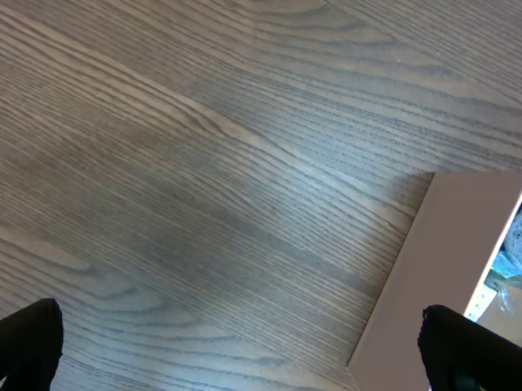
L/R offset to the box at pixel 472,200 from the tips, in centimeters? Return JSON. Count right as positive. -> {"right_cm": 15.6}
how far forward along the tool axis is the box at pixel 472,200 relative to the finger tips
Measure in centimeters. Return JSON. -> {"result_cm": 14.9}
